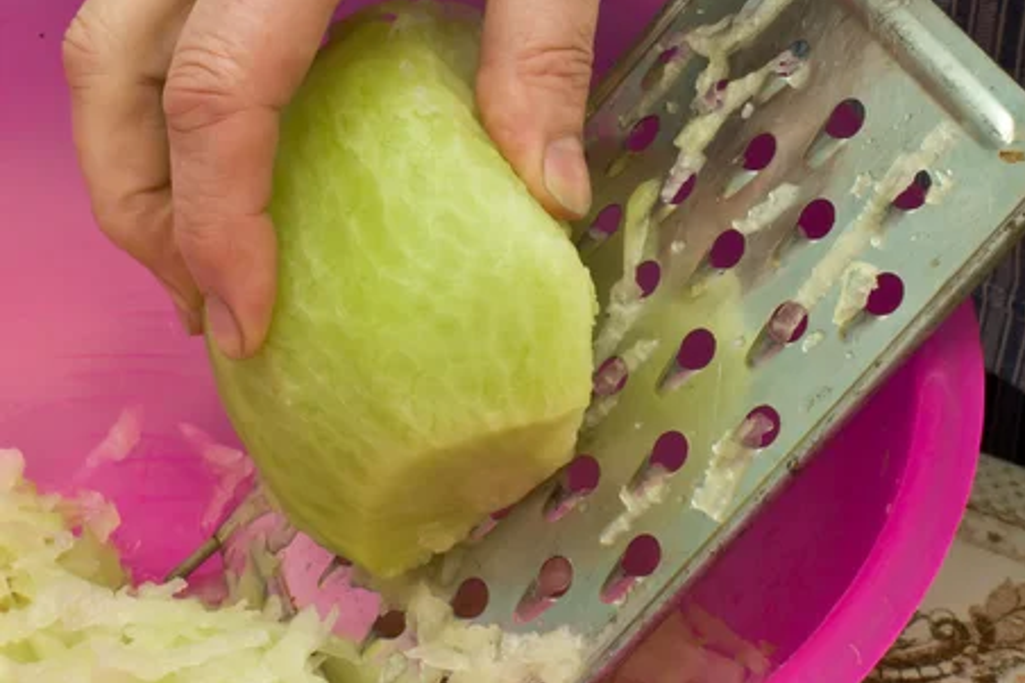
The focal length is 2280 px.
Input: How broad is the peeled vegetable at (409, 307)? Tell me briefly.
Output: About 82 mm across.
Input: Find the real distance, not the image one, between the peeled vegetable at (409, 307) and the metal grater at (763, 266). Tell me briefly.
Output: approx 76 mm
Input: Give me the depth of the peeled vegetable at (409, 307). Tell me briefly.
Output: 473 mm or so.
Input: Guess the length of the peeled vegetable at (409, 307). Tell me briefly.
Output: Roughly 119 mm at its longest.
